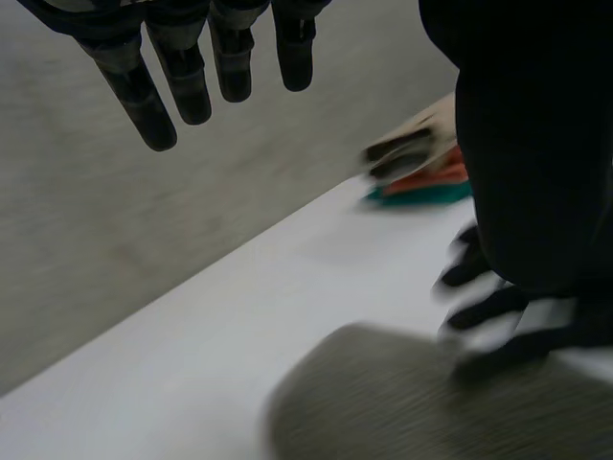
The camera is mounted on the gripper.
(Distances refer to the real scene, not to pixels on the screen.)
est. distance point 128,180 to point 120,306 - 22.3 centimetres.
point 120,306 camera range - 66.3 centimetres.
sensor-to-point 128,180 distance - 66.2 centimetres.
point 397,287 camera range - 46.2 centimetres.
